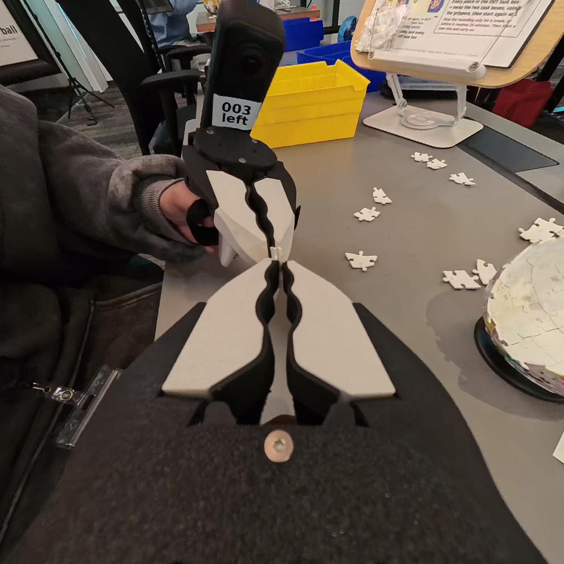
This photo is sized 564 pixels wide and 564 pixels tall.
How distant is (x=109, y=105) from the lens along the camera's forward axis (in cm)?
334.2

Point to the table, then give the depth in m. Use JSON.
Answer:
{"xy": [427, 244], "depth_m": 0.326}

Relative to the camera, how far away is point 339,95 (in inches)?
18.54

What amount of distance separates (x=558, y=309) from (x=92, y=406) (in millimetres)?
413

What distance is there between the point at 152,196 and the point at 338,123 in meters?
0.450

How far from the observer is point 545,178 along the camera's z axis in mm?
399

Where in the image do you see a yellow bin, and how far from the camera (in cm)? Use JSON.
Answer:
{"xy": [311, 103], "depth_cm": 47.5}

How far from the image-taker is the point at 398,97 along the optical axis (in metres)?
0.567

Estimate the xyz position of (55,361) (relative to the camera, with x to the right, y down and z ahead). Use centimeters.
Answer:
(-25.0, 8.8, 26.1)

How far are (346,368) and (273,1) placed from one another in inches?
94.82

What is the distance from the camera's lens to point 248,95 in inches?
7.42

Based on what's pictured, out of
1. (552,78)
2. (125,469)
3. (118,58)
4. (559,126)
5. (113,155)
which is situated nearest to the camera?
(125,469)

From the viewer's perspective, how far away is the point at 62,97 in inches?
132.61

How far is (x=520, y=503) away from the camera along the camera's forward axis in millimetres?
167

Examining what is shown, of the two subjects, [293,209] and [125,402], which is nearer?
[125,402]

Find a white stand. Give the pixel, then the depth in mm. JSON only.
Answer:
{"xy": [427, 122], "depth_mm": 546}

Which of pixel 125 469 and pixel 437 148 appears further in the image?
pixel 437 148

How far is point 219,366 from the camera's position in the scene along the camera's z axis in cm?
6.9

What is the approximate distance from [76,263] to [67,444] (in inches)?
9.07

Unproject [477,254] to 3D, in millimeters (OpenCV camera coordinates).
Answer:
(255, -36, 309)
